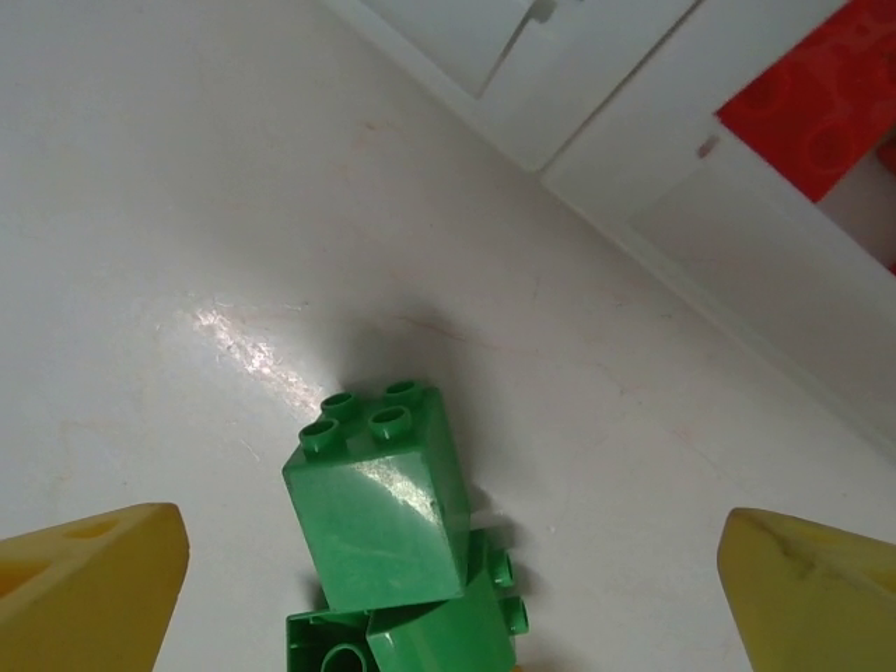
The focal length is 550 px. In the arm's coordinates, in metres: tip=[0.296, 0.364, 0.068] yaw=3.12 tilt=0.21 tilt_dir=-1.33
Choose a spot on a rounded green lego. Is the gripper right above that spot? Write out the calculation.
Rounded green lego: pixel (389, 423)
Spot straight below the gripper: (463, 415)
Gap right in the image ~ -0.015 m
Gap up in the image ~ 0.009 m
Image right, in the arm's axes = (cos(yaw), sin(yaw)) = (cos(3.12), sin(3.12)) = (-1.000, 0.022)
Image up, in the arm's axes = (-sin(yaw), cos(yaw)) = (-0.022, -1.000)
Move = gap right * image right + gap up * image up = -0.015 * (-1.000, 0.022) + 0.009 * (-0.022, -1.000) = (0.015, -0.009) m
New position = tip + move = (0.296, 0.364) + (0.015, -0.009) = (0.311, 0.355) m
Length of the move = sqrt(0.015**2 + (-0.009)**2) = 0.017 m
Lined up (within 0.02 m)? 0.017 < 0.02, so yes
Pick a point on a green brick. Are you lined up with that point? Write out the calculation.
Green brick: pixel (374, 482)
Spot straight below the gripper: (463, 415)
Gap right in the image ~ -0.017 m
Gap up in the image ~ -0.002 m
Image right, in the arm's axes = (cos(yaw), sin(yaw)) = (cos(3.12), sin(3.12)) = (-1.000, 0.022)
Image up, in the arm's axes = (-sin(yaw), cos(yaw)) = (-0.022, -1.000)
Move = gap right * image right + gap up * image up = -0.017 * (-1.000, 0.022) + (-0.002) * (-0.022, -1.000) = (0.017, 0.002) m
New position = tip + move = (0.296, 0.364) + (0.017, 0.002) = (0.313, 0.366) m
Length of the move = sqrt(0.017**2 + 0.002**2) = 0.017 m
Lined up (within 0.02 m)? 0.017 < 0.02, so yes
